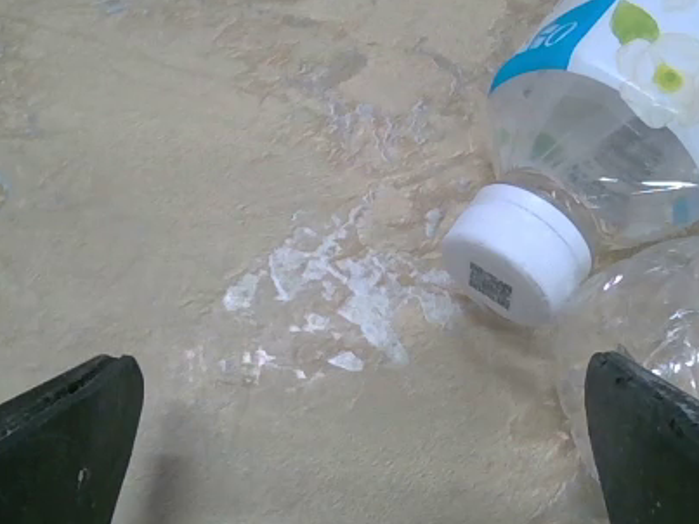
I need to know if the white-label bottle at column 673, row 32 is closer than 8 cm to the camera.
no

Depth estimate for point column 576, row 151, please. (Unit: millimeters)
Along the camera's viewing axis, point column 576, row 151 is 170 mm out.

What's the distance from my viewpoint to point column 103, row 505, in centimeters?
The z-distance from the camera to point column 103, row 505 is 13.3 cm.

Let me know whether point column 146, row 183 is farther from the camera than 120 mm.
yes

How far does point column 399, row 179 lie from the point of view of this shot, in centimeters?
The estimated depth of point column 399, row 179 from the camera is 21.1 cm.

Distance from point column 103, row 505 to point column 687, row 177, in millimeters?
From point column 687, row 177 to point column 103, row 505 it is 132 mm.

